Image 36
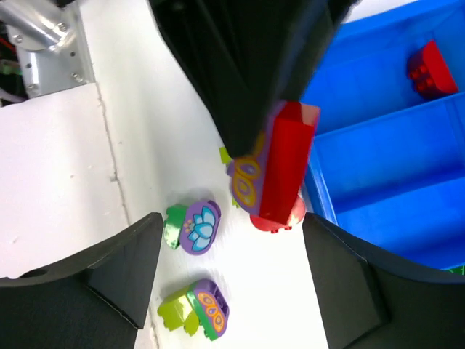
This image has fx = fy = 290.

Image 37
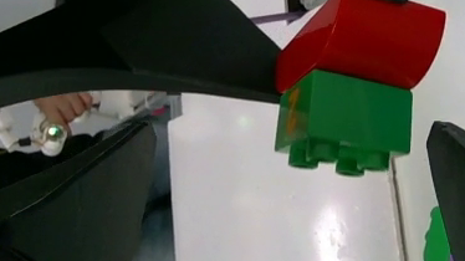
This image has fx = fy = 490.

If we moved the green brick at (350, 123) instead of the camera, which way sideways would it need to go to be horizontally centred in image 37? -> left
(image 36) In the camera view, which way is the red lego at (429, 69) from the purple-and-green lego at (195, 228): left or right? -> right
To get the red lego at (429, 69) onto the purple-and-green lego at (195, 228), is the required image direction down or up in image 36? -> down
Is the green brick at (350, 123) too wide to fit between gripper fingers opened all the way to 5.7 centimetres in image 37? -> no
